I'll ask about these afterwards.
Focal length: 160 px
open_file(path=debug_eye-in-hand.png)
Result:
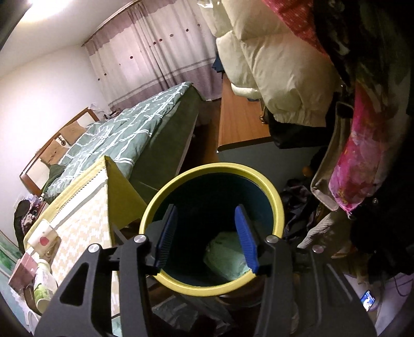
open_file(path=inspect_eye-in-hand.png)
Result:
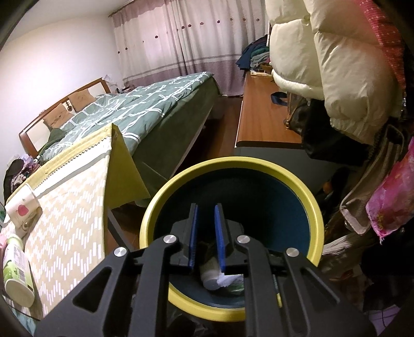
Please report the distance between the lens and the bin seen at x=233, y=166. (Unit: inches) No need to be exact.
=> 10
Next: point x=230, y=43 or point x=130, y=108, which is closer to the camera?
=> point x=130, y=108
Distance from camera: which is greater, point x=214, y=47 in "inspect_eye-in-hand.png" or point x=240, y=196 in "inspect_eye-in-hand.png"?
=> point x=214, y=47 in "inspect_eye-in-hand.png"
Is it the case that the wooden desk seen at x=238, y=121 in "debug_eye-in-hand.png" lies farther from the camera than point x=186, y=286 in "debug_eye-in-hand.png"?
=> yes
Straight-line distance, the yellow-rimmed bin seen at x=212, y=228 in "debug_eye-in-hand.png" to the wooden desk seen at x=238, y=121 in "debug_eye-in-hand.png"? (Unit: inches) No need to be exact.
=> 19
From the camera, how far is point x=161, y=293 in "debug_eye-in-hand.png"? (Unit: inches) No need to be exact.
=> 27
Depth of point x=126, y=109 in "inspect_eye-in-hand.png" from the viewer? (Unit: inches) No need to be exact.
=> 47
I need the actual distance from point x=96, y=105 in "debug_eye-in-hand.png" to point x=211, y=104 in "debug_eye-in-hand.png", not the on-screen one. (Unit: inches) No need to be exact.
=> 94
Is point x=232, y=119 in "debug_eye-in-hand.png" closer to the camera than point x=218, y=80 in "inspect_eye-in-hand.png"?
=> yes
